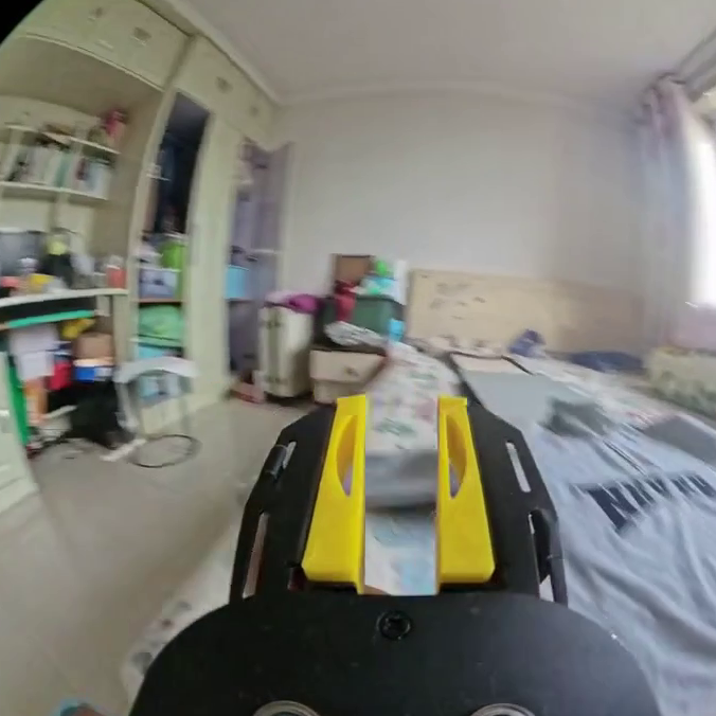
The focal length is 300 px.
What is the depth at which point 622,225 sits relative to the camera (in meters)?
1.635

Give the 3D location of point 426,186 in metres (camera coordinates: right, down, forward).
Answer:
(0.465, -1.295, 2.017)

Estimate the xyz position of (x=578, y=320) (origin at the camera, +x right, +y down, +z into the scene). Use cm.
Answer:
(161.6, -32.6, 181.7)

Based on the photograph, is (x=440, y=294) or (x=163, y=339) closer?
(x=163, y=339)

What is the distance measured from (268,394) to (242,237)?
51.11 inches

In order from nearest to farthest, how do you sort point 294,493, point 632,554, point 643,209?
point 294,493 < point 632,554 < point 643,209

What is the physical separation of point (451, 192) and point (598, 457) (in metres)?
2.135

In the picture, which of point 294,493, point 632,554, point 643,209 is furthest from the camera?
point 643,209

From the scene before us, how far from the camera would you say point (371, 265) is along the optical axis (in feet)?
6.998

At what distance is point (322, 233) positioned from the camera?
7.336 ft

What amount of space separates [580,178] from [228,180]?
104.54 inches

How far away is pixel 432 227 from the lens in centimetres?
204.1

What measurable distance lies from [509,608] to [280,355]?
2.011 m

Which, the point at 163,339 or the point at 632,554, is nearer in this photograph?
the point at 632,554

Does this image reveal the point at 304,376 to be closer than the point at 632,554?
No

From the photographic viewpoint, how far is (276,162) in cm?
224.7

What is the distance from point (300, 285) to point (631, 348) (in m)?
2.691

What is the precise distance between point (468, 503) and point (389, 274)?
2024mm

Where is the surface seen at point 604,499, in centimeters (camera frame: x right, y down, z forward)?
(33.2, 18.8, 28.3)

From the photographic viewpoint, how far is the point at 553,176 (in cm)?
175.6

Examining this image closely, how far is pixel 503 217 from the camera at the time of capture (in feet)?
6.247

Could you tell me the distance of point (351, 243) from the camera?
2196 millimetres

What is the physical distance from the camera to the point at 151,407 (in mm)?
1549
